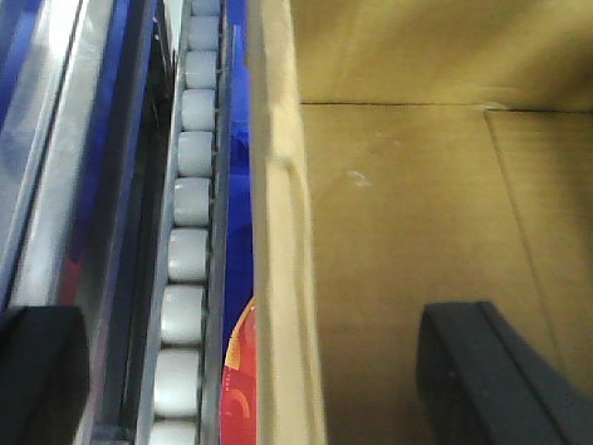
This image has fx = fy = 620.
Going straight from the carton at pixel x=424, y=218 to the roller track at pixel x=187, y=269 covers 5.5 inches.
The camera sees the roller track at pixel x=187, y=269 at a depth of 14.5 inches.
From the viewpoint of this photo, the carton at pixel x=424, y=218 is 13.8 inches away.
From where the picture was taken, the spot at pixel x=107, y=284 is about 13.5 inches away.
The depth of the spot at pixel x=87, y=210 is 14.1 inches.
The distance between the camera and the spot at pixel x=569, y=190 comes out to 14.6 inches.
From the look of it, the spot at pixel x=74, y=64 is 15.5 inches from the camera.
